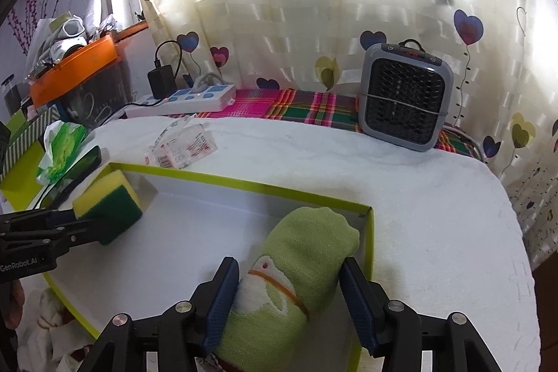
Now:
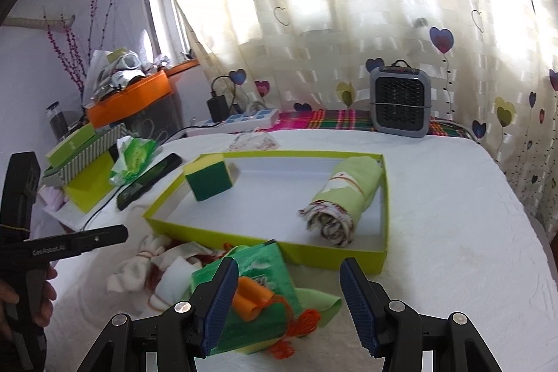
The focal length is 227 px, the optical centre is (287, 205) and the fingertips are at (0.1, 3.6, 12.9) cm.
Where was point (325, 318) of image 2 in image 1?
out of view
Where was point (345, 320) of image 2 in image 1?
out of view
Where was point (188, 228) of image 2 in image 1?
[68, 303]
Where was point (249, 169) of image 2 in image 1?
[167, 191]
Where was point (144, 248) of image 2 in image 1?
[42, 313]
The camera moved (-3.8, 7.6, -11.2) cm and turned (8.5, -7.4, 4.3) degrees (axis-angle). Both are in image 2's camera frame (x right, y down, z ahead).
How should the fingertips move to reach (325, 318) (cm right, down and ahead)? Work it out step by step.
Same point in image 1: out of view, so can't triangulate
Depth by eye ~ 12.2 cm
Right of the camera ~ 2.3 cm
Down from the camera ~ 6.7 cm
From the fingertips = (right, down, depth) - fingertips = (2.3, 6.7, 12.2) - (0.1, 3.6, 12.9) = (2.2, 3.1, -0.7) cm
Is that point where the fingertips would close? no
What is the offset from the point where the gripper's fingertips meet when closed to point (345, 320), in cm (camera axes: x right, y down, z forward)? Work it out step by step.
Same point in image 1: out of view, so can't triangulate
Depth by eye ~ 15.1 cm
Right of the camera ~ 4.4 cm
Down from the camera ~ 8.6 cm
From the fingertips = (right, down, depth) - fingertips = (4.4, 8.6, 15.1) - (0.1, 3.6, 12.9) = (4.3, 5.0, 2.2) cm
Is that point where the fingertips would close? no
